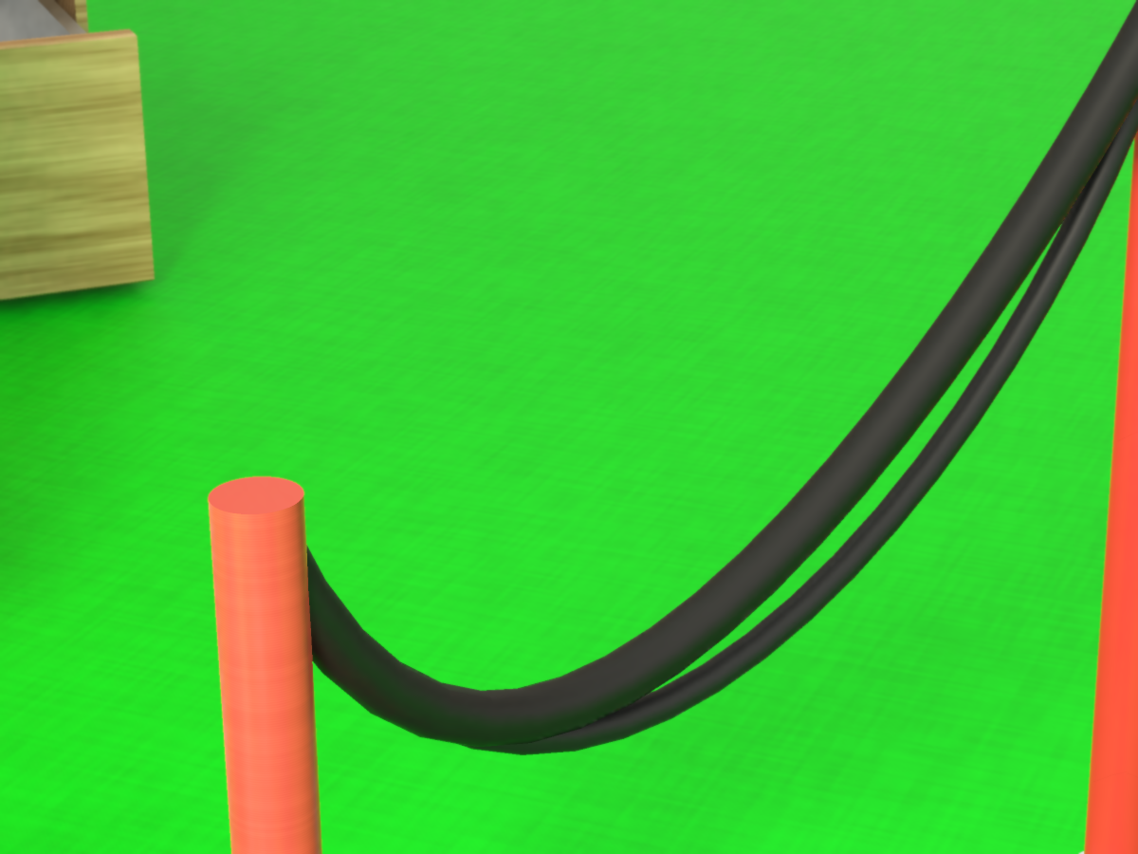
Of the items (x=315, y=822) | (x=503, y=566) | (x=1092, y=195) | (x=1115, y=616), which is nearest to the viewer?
(x=315, y=822)

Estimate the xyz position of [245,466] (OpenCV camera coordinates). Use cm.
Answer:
(-13.1, 1.6, 108.3)

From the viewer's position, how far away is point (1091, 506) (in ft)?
3.40

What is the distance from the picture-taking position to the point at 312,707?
20.52 inches

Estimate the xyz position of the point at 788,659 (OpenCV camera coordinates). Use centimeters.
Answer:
(7.5, 8.0, 91.9)

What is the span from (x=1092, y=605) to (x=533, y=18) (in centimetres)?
94.2

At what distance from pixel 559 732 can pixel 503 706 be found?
0.02 m

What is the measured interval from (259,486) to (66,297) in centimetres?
79.5

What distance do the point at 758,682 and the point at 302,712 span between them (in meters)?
0.40

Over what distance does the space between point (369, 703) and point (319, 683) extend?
374 millimetres

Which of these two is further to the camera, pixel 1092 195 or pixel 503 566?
pixel 503 566

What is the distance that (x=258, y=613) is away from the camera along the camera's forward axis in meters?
0.51

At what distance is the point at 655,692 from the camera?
59.3 centimetres

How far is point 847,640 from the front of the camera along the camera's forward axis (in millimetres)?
932

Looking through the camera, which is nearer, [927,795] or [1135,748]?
[1135,748]

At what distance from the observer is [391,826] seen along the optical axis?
2.679 feet

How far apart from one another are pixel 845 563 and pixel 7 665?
15.75 inches

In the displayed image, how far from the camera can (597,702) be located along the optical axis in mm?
574

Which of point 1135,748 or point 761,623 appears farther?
point 1135,748

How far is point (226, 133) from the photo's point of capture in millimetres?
1549

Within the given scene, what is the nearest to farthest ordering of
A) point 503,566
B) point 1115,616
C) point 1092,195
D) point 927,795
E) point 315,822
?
point 315,822 → point 1092,195 → point 1115,616 → point 927,795 → point 503,566

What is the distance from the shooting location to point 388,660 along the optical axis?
53.4 centimetres

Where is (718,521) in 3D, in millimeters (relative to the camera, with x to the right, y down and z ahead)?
(57, 36, 1027)
